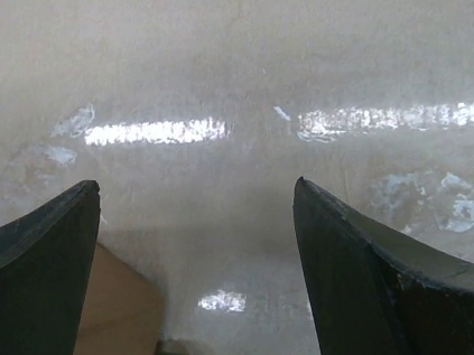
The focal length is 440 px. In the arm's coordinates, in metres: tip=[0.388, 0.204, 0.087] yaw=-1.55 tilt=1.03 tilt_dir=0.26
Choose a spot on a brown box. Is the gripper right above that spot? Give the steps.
Brown box: at (123, 311)
Spot straight below the gripper: (248, 188)
Offset right in the image ≈ -0.045 m
Offset up in the image ≈ -0.053 m
Image right, in the arm's axes = (cos(yaw), sin(yaw)) = (cos(-1.55), sin(-1.55)) = (0.021, -1.000)
Image up, in the arm's axes = (-sin(yaw), cos(yaw)) = (1.000, 0.021)
Move = offset right × image right + offset up × image up = -0.045 × (0.021, -1.000) + (-0.053) × (1.000, 0.021) = (-0.054, 0.044) m
Goal = tip + move = (0.388, 0.204) + (-0.054, 0.044) = (0.334, 0.248) m
Distance to move = √((-0.054)² + 0.044²) = 0.070 m
Lined up (within 0.02 m)? 0.070 ≥ 0.02, so no
